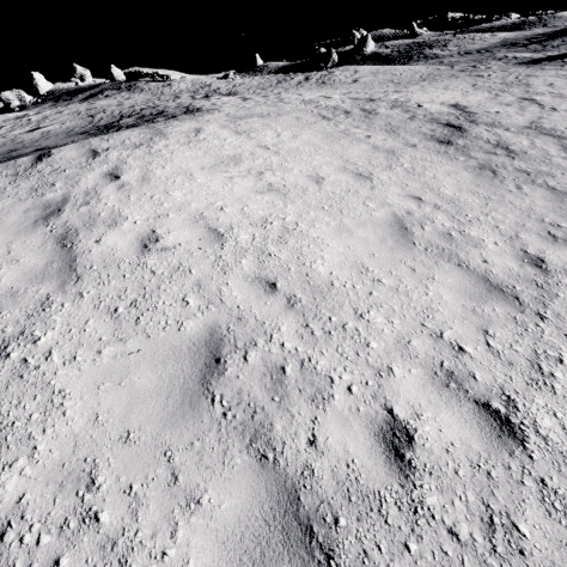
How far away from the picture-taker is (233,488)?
3.26 metres

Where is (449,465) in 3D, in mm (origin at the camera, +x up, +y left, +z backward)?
(-1565, -1421, -3525)

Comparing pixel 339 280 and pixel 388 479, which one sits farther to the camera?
pixel 339 280

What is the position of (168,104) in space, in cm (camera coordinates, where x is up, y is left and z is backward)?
(1030, 665, -2096)

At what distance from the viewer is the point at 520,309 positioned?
5.21m

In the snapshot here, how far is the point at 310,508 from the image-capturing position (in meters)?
3.19

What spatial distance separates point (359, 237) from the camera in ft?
20.6

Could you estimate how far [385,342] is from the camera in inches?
178

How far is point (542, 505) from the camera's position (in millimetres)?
3341

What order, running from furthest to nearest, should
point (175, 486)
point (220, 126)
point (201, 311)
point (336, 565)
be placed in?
1. point (220, 126)
2. point (201, 311)
3. point (175, 486)
4. point (336, 565)

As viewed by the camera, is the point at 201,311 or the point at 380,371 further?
the point at 201,311

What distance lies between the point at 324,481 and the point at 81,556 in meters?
1.92

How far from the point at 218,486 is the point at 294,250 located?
3462 mm

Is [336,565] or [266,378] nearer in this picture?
[336,565]

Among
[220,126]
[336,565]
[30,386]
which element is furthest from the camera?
[220,126]

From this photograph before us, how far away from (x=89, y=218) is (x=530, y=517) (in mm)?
6582

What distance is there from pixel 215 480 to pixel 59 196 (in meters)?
5.76

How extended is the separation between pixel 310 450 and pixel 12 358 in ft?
10.8

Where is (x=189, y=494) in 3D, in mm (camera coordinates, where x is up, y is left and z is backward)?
(-1714, 779, -3198)

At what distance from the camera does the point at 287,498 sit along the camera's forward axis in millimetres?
3240

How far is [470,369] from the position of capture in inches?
170

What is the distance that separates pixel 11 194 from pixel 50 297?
324 centimetres

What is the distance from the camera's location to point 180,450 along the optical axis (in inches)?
136
